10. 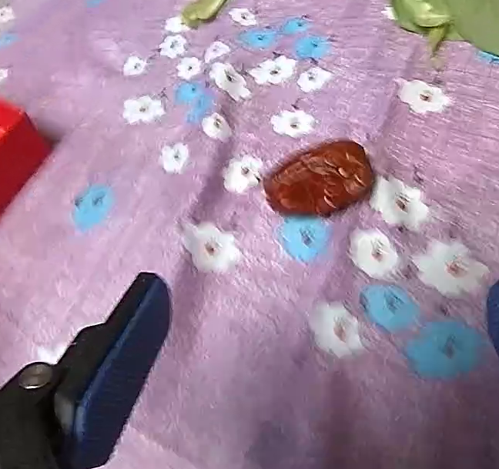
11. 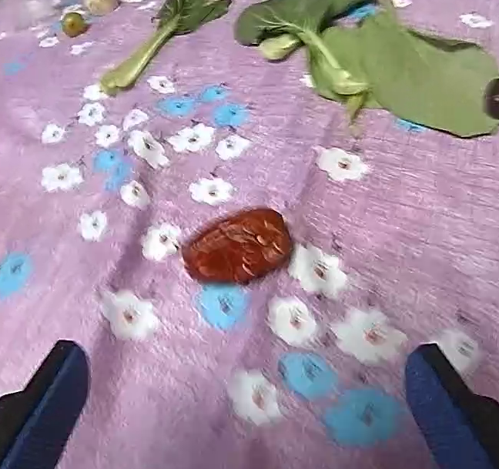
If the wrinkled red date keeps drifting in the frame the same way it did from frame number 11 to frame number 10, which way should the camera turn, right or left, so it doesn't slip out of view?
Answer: right
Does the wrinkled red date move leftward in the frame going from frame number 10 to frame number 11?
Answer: yes
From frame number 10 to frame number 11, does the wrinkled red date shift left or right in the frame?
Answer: left
